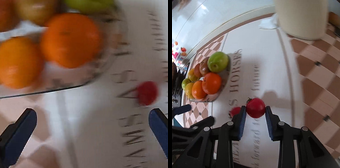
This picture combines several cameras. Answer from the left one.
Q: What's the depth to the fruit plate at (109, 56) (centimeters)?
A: around 14.6 centimeters
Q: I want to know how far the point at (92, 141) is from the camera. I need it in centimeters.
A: around 17.5 centimeters
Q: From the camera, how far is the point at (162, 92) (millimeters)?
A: around 164 millimeters
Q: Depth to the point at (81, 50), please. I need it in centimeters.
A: around 12.7 centimeters
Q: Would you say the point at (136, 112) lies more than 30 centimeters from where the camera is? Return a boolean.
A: false
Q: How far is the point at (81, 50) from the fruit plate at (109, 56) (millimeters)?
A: around 36 millimeters
